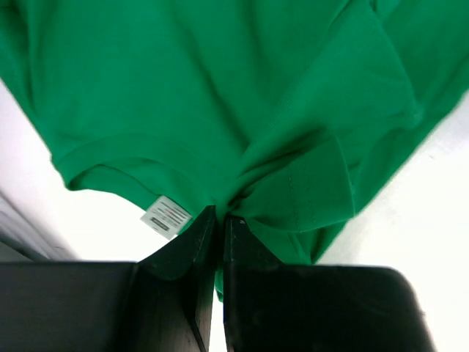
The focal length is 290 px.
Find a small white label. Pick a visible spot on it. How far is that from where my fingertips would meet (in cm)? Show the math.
Where the fingertips would meet: at (220, 213), depth ~ 14.9 cm
Small white label: at (166, 216), depth ~ 23.3 cm
Ahead = object depth - fingertip depth = 23.3 - 14.9 = 8.4 cm
Right of the fingertips ~ -4.7 cm
Down from the fingertips ~ 1.2 cm
Total distance = sqrt(ahead**2 + right**2 + down**2) = sqrt(8.4**2 + (-4.7)**2 + 1.2**2) = 9.7 cm
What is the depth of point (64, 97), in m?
0.237
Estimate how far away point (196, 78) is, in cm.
20.1
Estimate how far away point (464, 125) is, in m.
0.167
